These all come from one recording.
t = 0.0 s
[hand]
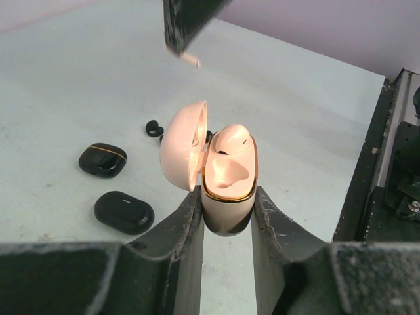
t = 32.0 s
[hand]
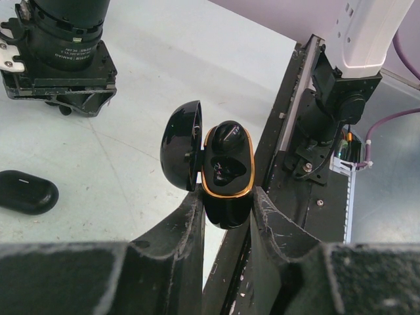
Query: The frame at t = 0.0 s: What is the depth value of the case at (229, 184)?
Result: 11.2 cm
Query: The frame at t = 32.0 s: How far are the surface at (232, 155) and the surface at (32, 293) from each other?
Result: 9.8 cm
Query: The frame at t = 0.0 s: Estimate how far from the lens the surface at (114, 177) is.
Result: 36.5 cm
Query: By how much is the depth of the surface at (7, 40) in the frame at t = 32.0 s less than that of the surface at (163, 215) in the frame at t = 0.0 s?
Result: 7.0 cm
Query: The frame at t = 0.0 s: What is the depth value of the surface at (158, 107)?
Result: 46.1 cm
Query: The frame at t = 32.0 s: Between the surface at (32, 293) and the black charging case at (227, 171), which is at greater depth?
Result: the black charging case at (227, 171)
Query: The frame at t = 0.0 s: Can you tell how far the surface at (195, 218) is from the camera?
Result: 10.2 cm
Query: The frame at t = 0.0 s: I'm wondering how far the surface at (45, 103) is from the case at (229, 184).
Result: 44.0 cm
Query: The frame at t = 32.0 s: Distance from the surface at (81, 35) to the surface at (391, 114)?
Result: 56.2 cm
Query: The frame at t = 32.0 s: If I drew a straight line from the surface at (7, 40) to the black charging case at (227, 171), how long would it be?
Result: 25.5 cm
